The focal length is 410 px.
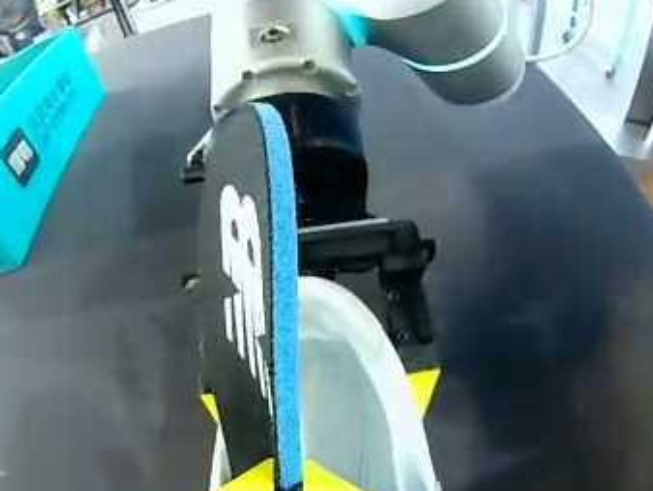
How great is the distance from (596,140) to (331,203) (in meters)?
0.365

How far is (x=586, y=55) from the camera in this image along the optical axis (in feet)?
6.924

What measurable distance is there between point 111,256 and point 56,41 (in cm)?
36.3

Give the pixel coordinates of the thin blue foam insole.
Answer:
[261, 277]

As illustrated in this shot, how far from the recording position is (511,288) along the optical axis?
27.2 cm

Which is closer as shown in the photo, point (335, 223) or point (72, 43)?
point (335, 223)

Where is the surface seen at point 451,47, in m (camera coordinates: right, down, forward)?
(0.089, -0.141, 0.255)

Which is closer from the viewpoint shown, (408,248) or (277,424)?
(277,424)

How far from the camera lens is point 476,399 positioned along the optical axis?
225 mm

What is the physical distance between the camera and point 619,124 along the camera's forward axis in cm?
155.1

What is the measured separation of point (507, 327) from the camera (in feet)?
0.831

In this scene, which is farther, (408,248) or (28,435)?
(28,435)

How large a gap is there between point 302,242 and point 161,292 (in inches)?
6.13

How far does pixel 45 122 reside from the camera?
404mm

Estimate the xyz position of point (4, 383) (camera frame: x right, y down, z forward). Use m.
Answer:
(-0.277, 0.110, 0.257)

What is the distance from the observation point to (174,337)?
0.274 metres

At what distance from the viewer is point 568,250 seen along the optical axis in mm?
289

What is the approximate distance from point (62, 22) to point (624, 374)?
3434mm
